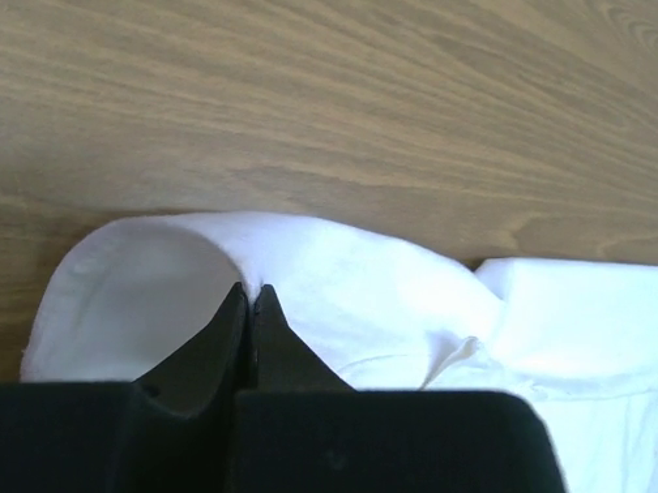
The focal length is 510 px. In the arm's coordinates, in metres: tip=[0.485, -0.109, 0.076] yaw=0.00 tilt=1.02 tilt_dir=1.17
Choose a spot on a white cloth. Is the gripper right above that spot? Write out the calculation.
White cloth: at (586, 338)
Going straight down, the gripper lands at: (198, 288)
Offset right in the picture ≈ 0.285 m
Offset up in the picture ≈ -0.049 m
Picture right, in the arm's axes = (cos(yaw), sin(yaw)) = (cos(0.00), sin(0.00)) = (1.000, 0.000)
Picture up, in the arm's axes = (-sin(yaw), cos(yaw)) = (0.000, 1.000)
Move = offset right × picture right + offset up × picture up = 0.285 × (1.000, 0.000) + (-0.049) × (0.000, 1.000) = (0.285, -0.049) m
Goal = tip + move = (0.485, -0.109) + (0.285, -0.049) = (0.770, -0.158) m
Distance to move = √(0.285² + (-0.049)²) = 0.289 m
Lined up (within 0.02 m)? 0.289 ≥ 0.02, so no
